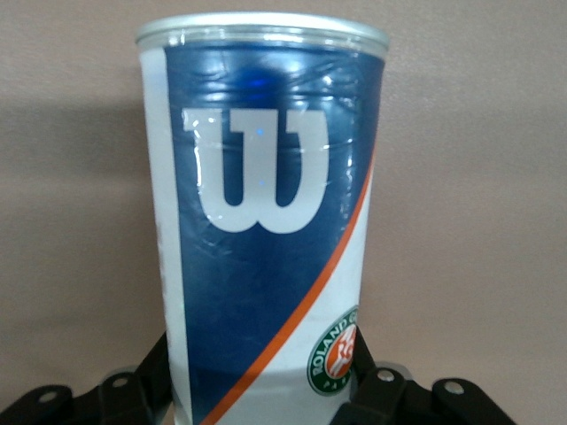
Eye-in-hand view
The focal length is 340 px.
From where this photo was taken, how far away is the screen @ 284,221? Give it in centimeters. I can't answer that: there isn't a screen in the photo.
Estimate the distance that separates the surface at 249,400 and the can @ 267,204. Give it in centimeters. Roughly 6.3cm in a straight line.
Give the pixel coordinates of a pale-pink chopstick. I don't see any pale-pink chopstick in this image.
